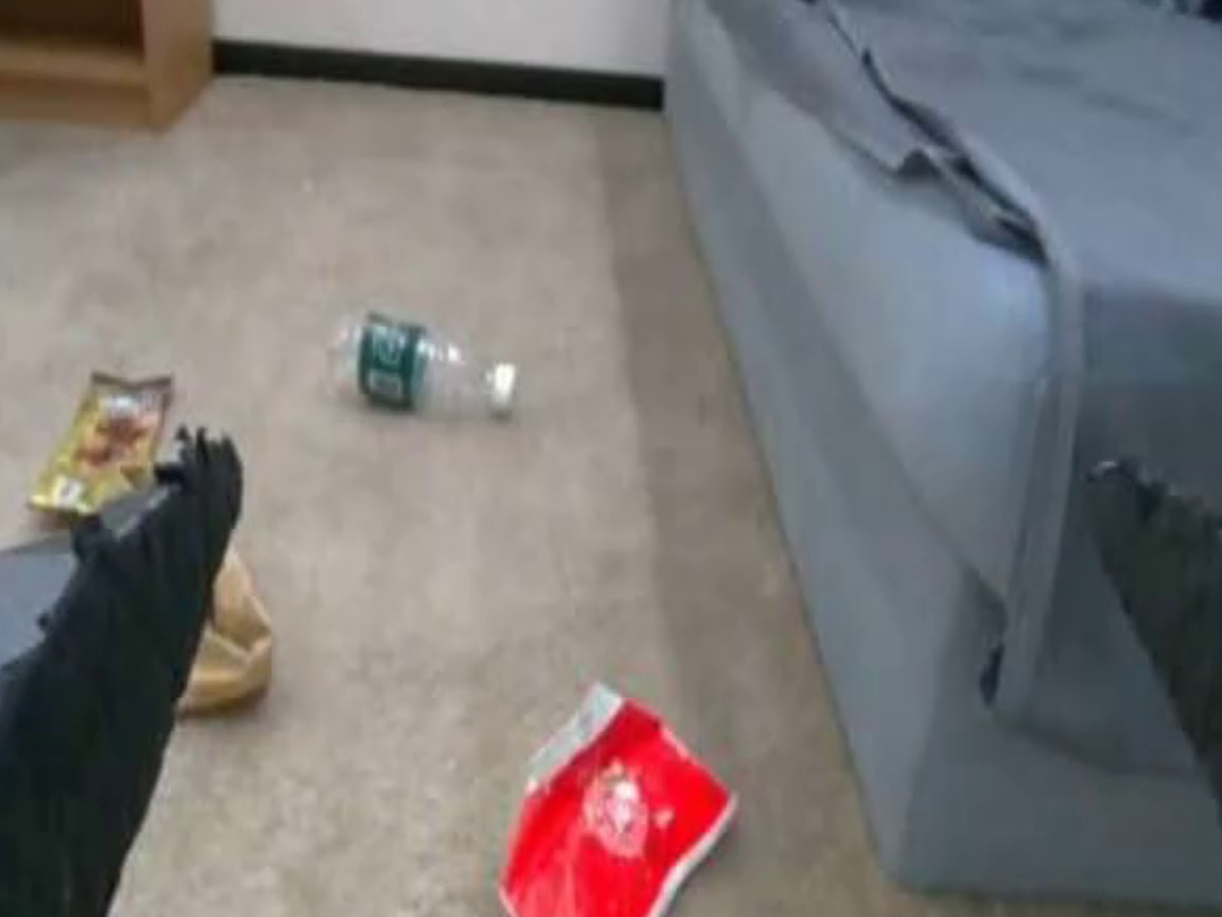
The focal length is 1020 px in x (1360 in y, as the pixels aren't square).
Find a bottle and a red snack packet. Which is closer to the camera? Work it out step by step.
Bottle: at (397, 365), depth ~ 96.1 cm
Red snack packet: at (620, 818), depth ~ 57.6 cm
Comparison: 57.6 < 96.1
Closer to the camera: red snack packet
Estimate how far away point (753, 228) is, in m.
0.978
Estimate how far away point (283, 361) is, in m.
1.046
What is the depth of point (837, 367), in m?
0.700
